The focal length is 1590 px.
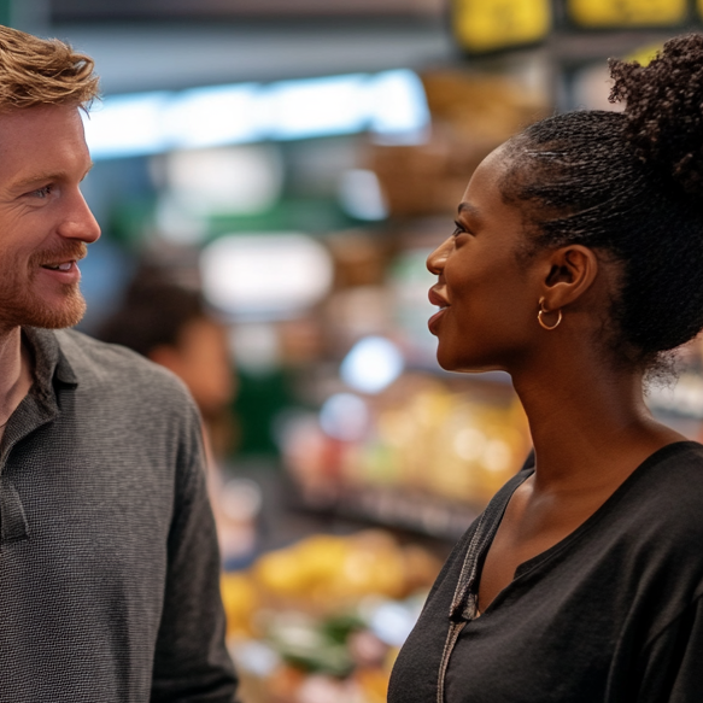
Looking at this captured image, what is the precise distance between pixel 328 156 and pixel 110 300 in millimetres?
2116

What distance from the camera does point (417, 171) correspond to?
507 centimetres

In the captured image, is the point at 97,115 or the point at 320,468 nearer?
the point at 320,468

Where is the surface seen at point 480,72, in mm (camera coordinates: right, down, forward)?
(428, -927, 5351)

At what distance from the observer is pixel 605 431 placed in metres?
1.63

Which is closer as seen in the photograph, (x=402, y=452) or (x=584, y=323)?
(x=584, y=323)

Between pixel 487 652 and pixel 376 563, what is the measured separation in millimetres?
3577

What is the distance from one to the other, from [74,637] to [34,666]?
64mm

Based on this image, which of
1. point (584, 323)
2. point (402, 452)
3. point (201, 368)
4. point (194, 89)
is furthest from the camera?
point (194, 89)

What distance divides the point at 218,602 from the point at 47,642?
409 millimetres

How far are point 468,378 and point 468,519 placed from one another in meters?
0.75

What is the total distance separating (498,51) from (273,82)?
693 centimetres

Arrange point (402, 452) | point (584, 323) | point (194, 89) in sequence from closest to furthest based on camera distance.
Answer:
1. point (584, 323)
2. point (402, 452)
3. point (194, 89)

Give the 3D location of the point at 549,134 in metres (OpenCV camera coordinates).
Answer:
(0.21, -0.23, 1.68)

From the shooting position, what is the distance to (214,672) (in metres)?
2.21

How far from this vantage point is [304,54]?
13.6 m

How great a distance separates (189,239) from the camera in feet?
40.6

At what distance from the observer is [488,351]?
1671mm

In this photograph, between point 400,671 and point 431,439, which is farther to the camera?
point 431,439

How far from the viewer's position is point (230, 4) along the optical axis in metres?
13.1

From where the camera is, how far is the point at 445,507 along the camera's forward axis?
504cm

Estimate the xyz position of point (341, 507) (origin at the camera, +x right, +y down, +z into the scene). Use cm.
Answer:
(-3, 57, 575)

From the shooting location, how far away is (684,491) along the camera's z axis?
1.50 metres
